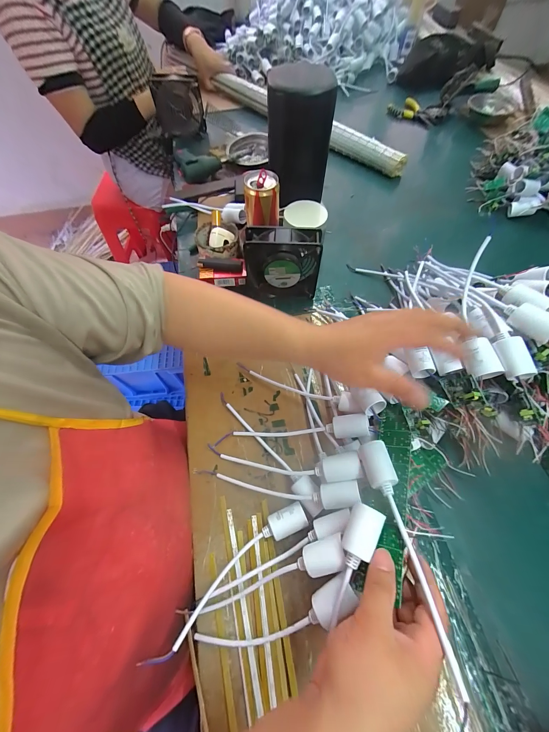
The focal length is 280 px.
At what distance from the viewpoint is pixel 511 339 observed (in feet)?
0.975

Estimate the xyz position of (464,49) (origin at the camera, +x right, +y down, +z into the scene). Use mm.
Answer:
(587, -979, 855)

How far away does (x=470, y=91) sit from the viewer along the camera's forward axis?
29.90 inches

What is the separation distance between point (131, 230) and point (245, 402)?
44.35 inches

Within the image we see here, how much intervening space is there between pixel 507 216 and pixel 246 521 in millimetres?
770

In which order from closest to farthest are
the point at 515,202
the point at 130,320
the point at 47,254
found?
the point at 47,254
the point at 130,320
the point at 515,202

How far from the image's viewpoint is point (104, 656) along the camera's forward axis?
21.7cm

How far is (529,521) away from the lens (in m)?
0.344

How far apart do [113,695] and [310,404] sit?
0.337 metres

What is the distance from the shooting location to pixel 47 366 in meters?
0.218

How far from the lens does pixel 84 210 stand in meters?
1.637

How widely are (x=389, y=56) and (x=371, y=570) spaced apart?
1.448 metres

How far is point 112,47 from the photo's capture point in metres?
0.716

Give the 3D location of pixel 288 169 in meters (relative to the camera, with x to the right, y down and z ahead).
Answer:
(0.031, -0.442, 0.622)

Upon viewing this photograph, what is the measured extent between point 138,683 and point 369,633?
22.4cm

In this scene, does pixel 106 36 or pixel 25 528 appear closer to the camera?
pixel 25 528

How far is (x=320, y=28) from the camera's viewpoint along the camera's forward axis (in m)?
0.856

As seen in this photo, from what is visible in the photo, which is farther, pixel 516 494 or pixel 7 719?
pixel 516 494

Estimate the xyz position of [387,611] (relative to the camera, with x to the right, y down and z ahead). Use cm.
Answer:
(8.8, 19.2, 21.5)

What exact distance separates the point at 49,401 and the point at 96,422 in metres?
0.044

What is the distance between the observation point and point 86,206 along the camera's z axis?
1628 mm

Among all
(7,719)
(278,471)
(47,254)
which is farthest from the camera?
(278,471)

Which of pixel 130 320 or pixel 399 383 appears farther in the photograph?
pixel 130 320
